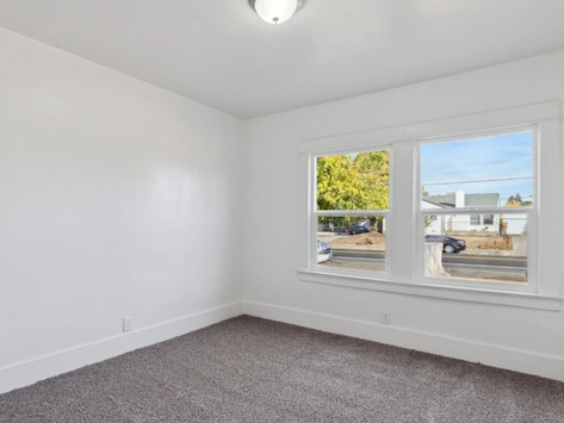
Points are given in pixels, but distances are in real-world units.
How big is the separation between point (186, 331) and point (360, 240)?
7.03ft

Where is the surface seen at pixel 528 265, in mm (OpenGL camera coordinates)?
(2050, -450, -3105)

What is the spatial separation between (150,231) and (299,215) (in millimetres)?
1712

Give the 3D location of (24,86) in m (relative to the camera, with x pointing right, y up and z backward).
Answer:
(-1.91, 0.93, -2.53)

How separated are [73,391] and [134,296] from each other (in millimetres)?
988

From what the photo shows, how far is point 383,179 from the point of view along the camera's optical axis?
3.82 m

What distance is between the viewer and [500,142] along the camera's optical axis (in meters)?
3.25

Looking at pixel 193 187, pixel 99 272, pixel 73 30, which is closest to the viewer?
pixel 73 30

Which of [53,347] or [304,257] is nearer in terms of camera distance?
[53,347]

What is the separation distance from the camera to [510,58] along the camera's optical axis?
3052 millimetres

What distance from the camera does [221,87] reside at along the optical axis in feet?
11.7

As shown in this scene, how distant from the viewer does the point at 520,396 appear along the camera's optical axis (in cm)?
264

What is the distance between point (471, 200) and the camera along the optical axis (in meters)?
3.37

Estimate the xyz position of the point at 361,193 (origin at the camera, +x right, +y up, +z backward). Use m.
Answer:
(0.87, 0.19, -3.97)

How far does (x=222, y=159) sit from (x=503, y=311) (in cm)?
326

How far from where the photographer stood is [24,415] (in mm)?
2128

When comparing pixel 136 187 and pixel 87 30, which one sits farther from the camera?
pixel 136 187

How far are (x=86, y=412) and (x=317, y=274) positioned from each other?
258cm

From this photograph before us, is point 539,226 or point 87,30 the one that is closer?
point 87,30

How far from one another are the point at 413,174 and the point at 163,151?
8.29 ft

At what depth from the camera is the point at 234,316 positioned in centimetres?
447

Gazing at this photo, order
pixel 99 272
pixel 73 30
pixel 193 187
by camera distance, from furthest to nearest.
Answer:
pixel 193 187 > pixel 99 272 > pixel 73 30

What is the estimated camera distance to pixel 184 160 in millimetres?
3864
